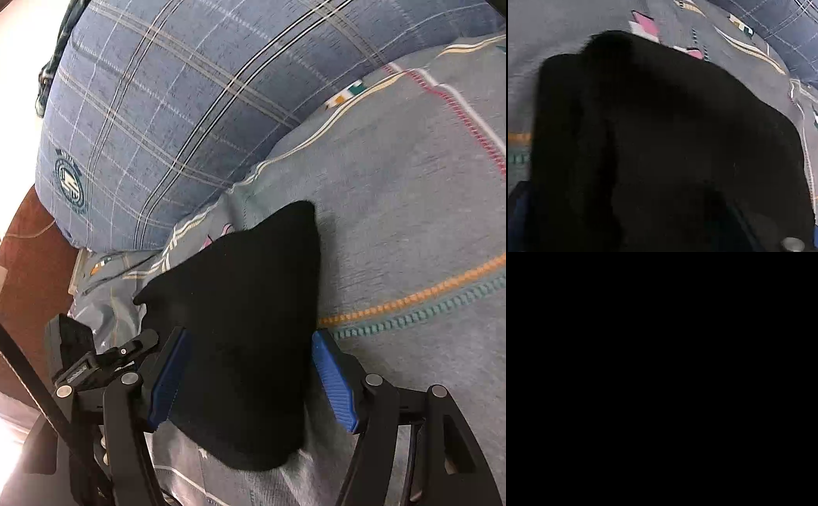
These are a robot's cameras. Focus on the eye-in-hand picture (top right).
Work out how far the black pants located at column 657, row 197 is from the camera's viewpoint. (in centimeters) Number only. 11.9
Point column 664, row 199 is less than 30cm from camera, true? Yes
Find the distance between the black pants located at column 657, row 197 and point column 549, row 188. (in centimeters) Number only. 4.6
